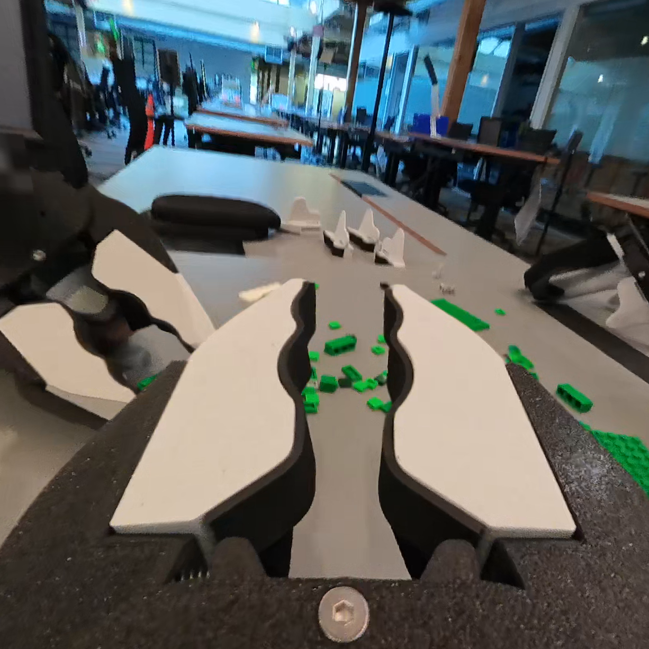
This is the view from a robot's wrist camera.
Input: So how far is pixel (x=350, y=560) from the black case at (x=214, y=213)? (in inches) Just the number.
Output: 20.9
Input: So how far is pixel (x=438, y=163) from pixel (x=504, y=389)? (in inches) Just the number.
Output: 163.3
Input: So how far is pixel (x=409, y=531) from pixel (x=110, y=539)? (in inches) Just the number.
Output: 1.8
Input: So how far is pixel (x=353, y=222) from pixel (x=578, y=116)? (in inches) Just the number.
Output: 211.9
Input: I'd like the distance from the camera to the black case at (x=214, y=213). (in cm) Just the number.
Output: 61.3
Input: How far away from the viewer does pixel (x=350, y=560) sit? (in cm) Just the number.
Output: 17.8
